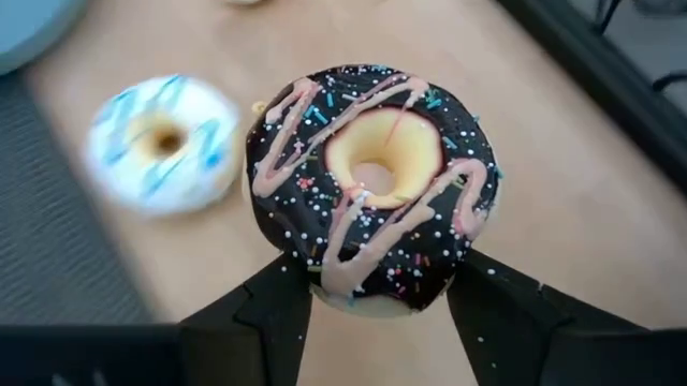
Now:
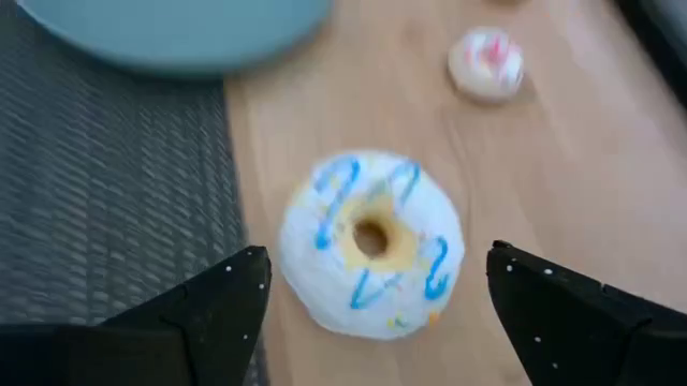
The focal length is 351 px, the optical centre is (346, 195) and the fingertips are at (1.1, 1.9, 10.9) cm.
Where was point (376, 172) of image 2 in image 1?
[147, 95]
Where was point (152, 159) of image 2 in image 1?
out of view
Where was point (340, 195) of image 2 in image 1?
[120, 122]
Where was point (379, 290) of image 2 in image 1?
[166, 173]
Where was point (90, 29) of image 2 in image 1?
out of view
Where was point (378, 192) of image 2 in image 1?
[152, 107]
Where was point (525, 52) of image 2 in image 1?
out of view
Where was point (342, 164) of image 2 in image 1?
[119, 99]
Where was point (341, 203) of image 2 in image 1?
[127, 126]
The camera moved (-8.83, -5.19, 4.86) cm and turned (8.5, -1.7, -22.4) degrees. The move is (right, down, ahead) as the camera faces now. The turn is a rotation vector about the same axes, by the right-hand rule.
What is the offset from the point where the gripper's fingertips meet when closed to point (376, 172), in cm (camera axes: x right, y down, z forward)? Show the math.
Match in image 1: (147, 95)
Lens distortion: small
Without the rotation = (147, 95) rotated by (-8.5, 1.7, 22.4) degrees = (209, 88)
Shift in x = 209 - 376 = -167 px
Pixels from centre = 209 - 346 = -137 px
Depth = (focal length * move right - pixels from centre * move ahead) / shift = (351 * (-8.83) - (-137) * 4.86) / (-167) = (-3099.33 - (-665.82)) / (-167) = -2433.51 / (-167) = 14.6 cm
Right of the camera = (x - centre x) * depth / focal length = (376 - 346) * 14.6 / 351 = 1.2 cm
Down from the camera = (y - centre y) * depth / focal length = (172 - 195) * 14.6 / 351 = -1.0 cm
Offset = (right, down, depth) - fingertips = (1.2, -1.0, 14.6) - (1.1, 1.9, 10.9) = (0.1, -2.9, 3.7) cm
Is that point where the fingertips would close? no
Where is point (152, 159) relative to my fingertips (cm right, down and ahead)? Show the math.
Match in image 1: out of view, so can't triangulate
Depth by eye ≈ 15.9 cm
Right of the camera = (x - centre x) * depth / focal length = (152 - 346) * 15.9 / 351 = -8.8 cm
Down from the camera = (y - centre y) * depth / focal length = (159 - 195) * 15.9 / 351 = -1.6 cm
Offset = (right, down, depth) - fingertips = (-8.8, -1.6, 15.9) - (1.1, 1.9, 10.9) = (-9.9, -3.5, 5.0) cm
Is that point where the fingertips would close? no
